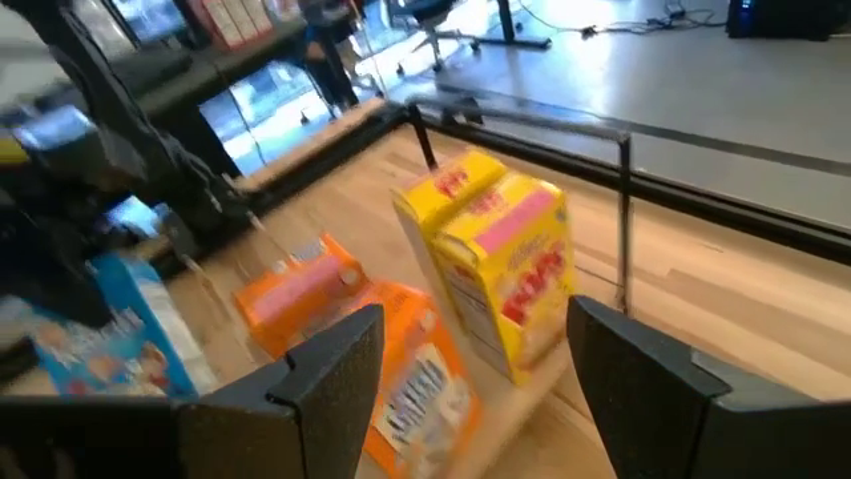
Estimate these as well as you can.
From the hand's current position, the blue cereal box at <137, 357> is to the left.
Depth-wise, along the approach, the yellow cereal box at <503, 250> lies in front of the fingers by 123 mm.
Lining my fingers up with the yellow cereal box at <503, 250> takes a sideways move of 27 mm right.
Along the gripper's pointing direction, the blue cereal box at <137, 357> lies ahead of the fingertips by 150 mm.
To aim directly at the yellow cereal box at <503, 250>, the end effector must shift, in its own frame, down.
